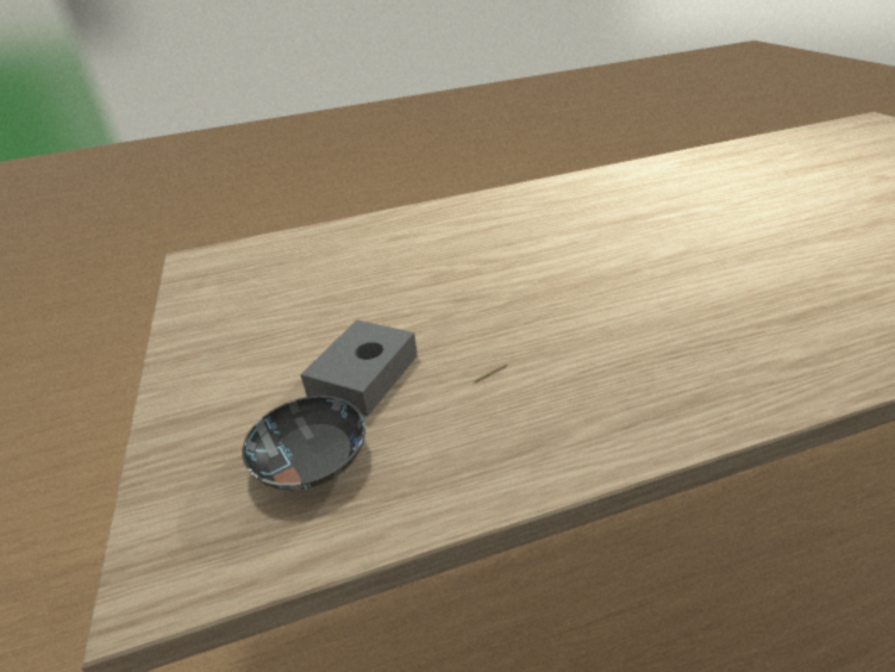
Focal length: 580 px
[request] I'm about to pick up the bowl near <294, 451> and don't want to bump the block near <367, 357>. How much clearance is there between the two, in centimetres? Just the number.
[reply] 1.1
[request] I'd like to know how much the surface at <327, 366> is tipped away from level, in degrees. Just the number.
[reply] 0
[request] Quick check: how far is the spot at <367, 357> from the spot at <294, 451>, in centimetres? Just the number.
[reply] 12.8
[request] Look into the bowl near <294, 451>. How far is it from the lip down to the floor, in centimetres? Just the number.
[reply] 2.0
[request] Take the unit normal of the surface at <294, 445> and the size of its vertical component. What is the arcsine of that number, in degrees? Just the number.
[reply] 90
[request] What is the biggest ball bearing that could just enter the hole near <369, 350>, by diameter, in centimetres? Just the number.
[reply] 2.8
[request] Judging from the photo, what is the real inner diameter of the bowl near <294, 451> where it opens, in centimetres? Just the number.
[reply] 9.7
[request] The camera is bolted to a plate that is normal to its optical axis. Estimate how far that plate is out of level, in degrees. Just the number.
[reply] 54
